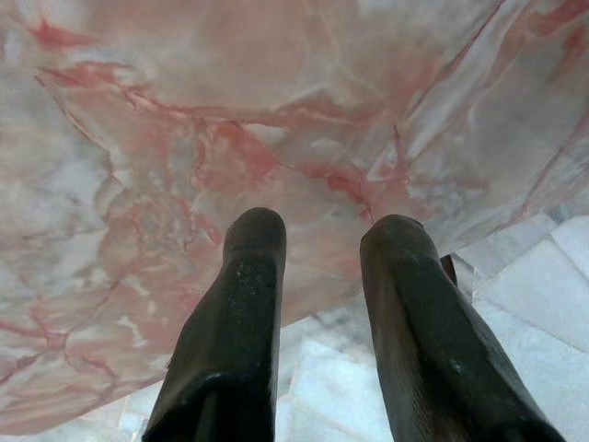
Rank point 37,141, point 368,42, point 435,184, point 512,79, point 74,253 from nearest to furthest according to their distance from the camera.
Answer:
point 37,141 < point 368,42 < point 74,253 < point 512,79 < point 435,184

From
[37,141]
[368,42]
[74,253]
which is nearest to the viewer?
[37,141]

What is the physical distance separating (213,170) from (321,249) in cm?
18.0

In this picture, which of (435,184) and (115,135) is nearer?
(115,135)

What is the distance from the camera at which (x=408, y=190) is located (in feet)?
1.234

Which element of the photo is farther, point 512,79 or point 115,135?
point 512,79

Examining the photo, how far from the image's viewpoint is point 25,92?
167mm

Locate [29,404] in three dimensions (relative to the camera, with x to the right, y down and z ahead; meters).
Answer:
(-0.286, 0.194, 0.402)

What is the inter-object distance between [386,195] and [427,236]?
0.279 m

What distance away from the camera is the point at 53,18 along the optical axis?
151 millimetres

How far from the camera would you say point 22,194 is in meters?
0.205

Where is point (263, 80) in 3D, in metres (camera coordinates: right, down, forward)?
(-0.019, -0.081, 0.212)

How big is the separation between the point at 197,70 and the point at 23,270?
18.0 centimetres

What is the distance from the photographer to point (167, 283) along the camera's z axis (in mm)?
328

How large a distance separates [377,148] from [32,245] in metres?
0.254

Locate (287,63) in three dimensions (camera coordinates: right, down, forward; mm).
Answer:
(-5, -90, 210)

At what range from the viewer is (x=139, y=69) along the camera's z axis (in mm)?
179

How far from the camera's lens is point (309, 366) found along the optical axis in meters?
0.742

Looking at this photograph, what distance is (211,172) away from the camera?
24.9 cm

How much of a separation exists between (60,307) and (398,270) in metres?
0.307

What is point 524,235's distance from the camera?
0.876m

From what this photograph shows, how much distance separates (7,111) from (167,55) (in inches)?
3.01

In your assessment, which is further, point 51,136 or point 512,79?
point 512,79
